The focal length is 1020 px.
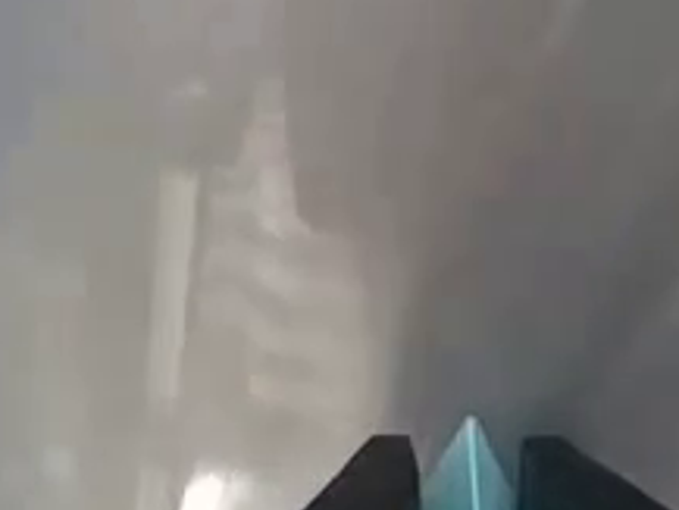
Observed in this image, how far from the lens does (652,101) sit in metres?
0.09

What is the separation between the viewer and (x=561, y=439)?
106mm

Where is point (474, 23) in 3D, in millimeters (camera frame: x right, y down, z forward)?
(12, -20, 91)

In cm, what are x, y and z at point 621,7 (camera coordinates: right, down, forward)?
(2.4, -2.1, 8.8)

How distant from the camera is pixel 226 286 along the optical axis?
0.11m

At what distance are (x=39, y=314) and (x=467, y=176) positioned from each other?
0.165 ft

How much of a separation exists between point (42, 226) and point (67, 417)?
2.6cm

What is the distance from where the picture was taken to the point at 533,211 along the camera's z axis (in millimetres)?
99

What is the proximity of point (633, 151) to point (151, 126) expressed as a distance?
0.05 meters

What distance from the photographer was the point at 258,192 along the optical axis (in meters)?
0.10

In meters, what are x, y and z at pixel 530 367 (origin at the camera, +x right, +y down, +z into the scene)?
(0.020, 0.012, 0.107)

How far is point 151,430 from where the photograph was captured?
119 millimetres

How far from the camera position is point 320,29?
3.66 inches

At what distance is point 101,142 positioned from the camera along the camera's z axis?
102 mm

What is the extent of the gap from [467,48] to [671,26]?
18mm

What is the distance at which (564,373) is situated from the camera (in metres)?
0.11

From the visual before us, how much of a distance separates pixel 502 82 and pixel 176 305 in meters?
0.04
